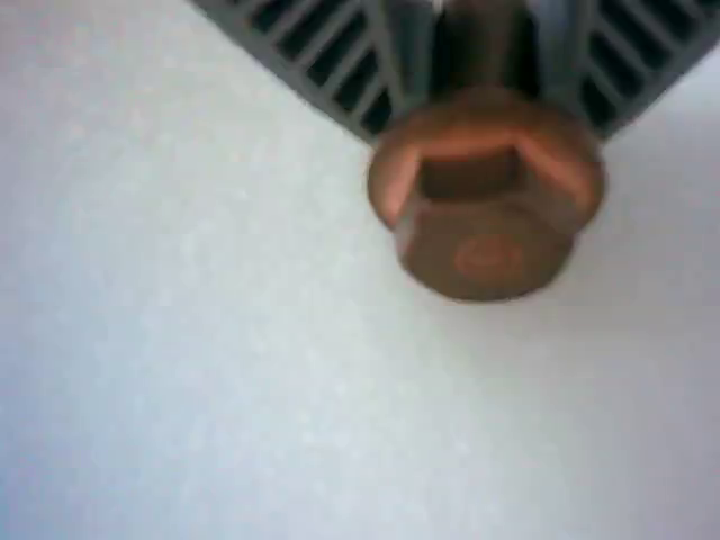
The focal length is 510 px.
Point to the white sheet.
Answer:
(170, 372)

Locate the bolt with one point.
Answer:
(484,215)

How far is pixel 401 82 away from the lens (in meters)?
0.063
